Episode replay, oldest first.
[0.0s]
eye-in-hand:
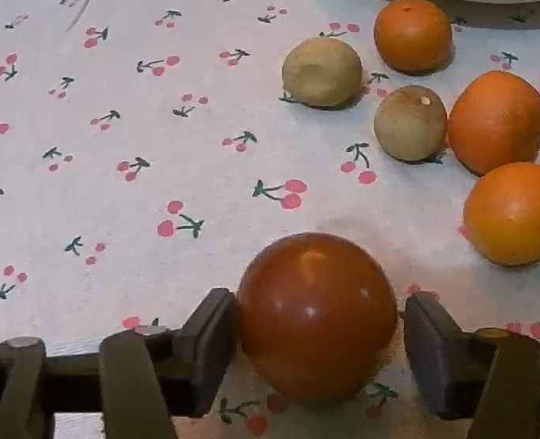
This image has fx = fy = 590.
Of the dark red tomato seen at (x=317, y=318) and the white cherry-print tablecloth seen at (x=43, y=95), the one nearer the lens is the dark red tomato.
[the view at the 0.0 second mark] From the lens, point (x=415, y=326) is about 12.6 centimeters away.
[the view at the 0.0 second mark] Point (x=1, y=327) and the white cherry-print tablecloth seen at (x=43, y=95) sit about 10.8 centimeters from each other.
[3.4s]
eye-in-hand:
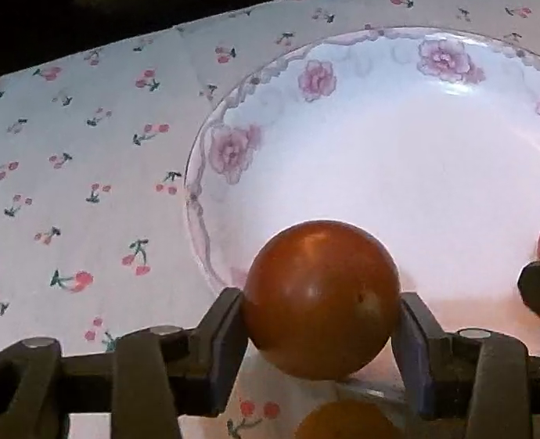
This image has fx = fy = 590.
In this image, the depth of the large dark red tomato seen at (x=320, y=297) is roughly 12.8 centimeters.
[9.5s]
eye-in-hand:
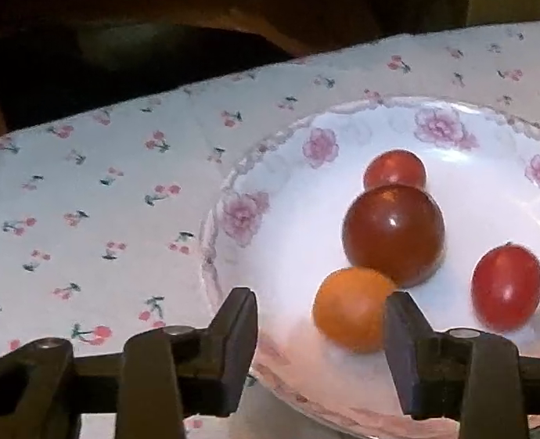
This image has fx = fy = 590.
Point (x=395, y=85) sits 34.3 centimeters from the camera.
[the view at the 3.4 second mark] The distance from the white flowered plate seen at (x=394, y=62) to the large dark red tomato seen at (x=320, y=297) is 17.1 centimeters.
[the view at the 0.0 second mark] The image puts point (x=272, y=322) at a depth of 13.0 centimeters.
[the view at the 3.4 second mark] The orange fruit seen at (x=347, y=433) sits 15.9 centimeters from the camera.
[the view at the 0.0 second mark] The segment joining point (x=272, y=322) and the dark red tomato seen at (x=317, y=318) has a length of 1.1 centimeters.
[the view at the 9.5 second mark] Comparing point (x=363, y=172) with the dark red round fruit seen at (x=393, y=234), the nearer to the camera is the dark red round fruit seen at (x=393, y=234).
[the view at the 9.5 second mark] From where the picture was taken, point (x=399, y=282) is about 22.9 centimeters away.
